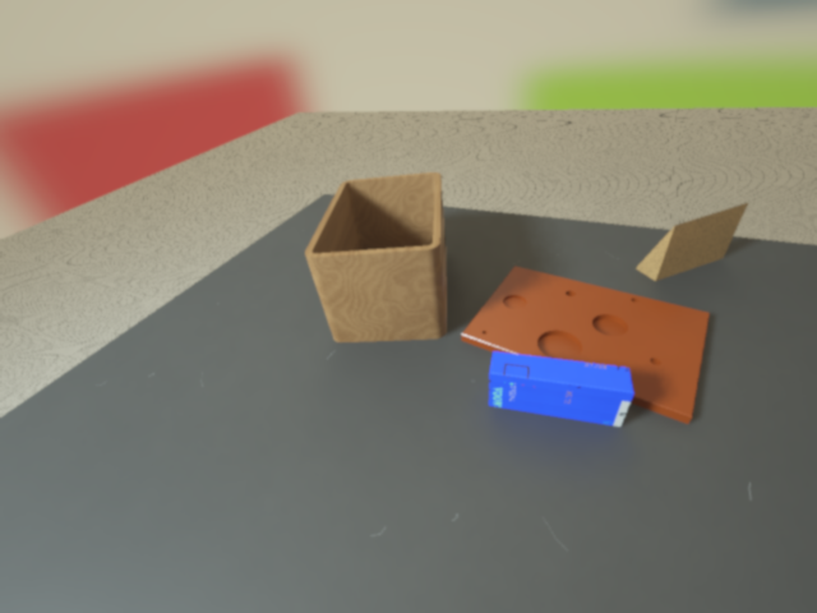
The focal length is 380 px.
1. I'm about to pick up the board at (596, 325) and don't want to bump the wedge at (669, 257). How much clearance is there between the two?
4.6 centimeters
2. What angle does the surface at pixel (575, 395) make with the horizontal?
90 deg
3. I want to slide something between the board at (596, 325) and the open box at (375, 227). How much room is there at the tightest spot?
1.9 centimeters
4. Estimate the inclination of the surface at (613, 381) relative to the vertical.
90 deg
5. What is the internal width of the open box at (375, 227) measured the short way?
10.8 centimeters
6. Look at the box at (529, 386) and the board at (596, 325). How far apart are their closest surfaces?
0.4 centimeters
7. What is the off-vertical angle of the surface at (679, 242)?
0 deg
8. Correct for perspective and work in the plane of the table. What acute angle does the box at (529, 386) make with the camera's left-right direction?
16 deg
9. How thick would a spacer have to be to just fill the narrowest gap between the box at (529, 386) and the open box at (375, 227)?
7.5 centimeters
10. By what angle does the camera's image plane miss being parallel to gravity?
39 deg
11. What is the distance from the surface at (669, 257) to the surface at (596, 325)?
11.6 centimeters
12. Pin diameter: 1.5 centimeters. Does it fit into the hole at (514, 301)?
yes
